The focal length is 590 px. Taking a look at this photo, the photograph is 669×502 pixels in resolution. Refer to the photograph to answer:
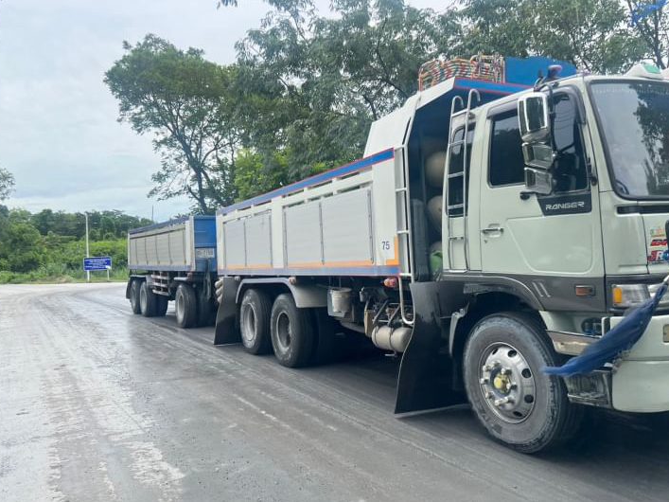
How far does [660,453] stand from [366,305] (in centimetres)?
339

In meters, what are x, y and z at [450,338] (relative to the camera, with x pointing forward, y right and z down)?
(5.26, 1.04, 0.78)

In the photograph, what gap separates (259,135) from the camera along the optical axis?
16.5 m

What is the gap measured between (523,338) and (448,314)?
1.00m

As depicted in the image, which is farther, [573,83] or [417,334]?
[417,334]

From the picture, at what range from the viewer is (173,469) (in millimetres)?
4596

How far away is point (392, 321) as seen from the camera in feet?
21.3

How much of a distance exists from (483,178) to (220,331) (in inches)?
275

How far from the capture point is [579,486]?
4.02 m

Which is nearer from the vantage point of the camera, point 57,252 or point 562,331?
point 562,331

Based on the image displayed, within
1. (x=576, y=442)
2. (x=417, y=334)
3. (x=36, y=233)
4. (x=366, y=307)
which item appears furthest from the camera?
(x=36, y=233)

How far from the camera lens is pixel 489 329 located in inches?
190

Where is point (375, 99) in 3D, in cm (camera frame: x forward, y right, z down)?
(1387, 96, -357)

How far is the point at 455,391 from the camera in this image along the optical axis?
19.4 feet

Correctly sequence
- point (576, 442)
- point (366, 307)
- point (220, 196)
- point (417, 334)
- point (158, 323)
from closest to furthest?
point (576, 442) < point (417, 334) < point (366, 307) < point (158, 323) < point (220, 196)

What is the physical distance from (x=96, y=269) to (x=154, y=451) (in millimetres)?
50533

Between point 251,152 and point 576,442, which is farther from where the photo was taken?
point 251,152

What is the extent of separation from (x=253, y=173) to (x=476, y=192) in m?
19.3

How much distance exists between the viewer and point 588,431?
4.53 metres

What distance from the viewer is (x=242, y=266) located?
33.1ft

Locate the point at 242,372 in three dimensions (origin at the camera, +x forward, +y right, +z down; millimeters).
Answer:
(8265, -1302, 1724)

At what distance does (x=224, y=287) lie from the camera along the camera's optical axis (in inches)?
417

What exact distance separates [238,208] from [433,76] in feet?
17.1
